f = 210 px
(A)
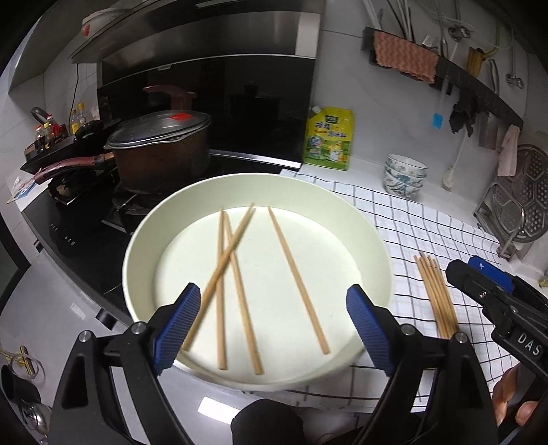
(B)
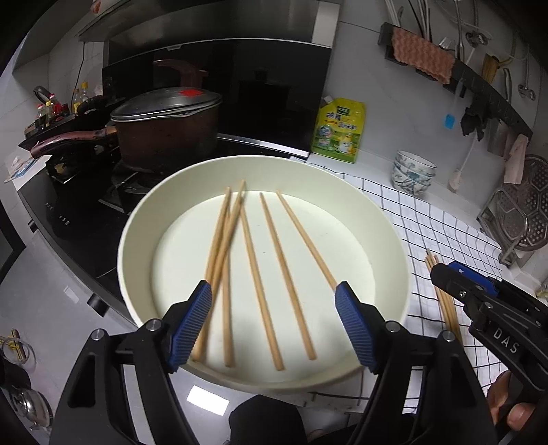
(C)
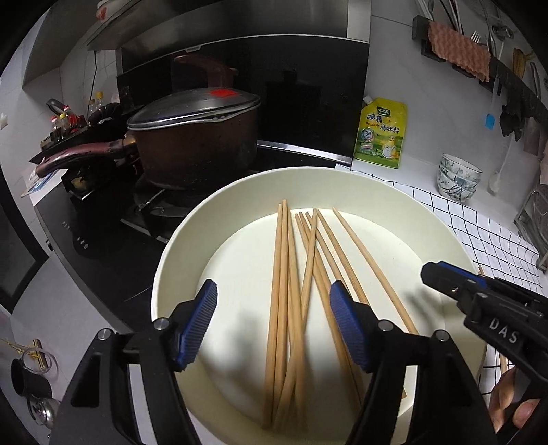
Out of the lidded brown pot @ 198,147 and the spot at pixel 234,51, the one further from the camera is the spot at pixel 234,51.
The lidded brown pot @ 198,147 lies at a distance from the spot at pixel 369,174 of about 334 millimetres.
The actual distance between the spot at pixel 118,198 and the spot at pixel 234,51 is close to 435 millimetres.
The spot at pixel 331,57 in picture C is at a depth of 319 millimetres.
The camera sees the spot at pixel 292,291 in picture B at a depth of 205 millimetres.
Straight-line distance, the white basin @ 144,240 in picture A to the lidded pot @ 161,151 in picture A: 132 millimetres.
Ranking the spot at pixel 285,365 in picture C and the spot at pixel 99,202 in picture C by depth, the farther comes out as the spot at pixel 99,202 in picture C.
